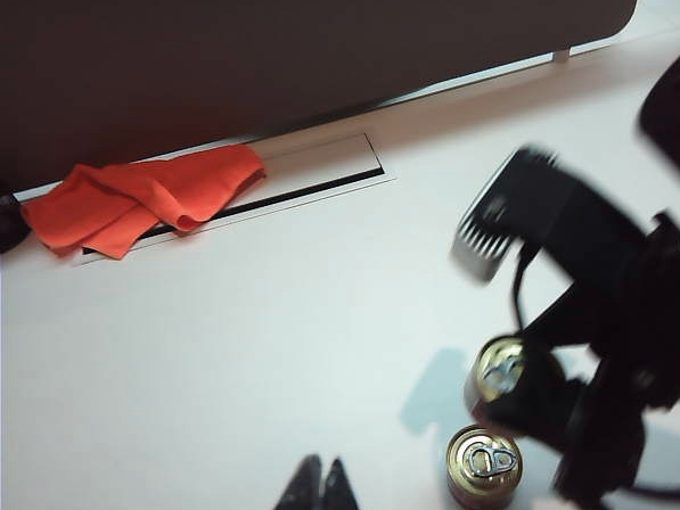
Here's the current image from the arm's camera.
> In which lateral direction, left or right, does the held can at <501, 370> sit relative to the gripper?
right
> With 0.1 m more along my pointing direction, would I still be short of the held can at <501, 370>? Write 1 for yes and 0 for no.
1
